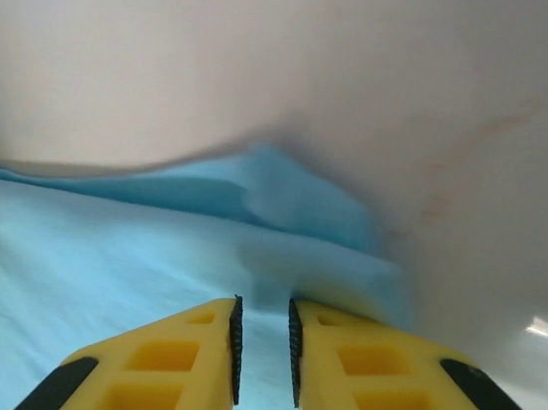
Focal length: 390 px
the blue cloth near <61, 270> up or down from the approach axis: down
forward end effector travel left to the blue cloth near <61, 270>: 5.0 cm
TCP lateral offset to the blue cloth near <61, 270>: left: 8.1 cm
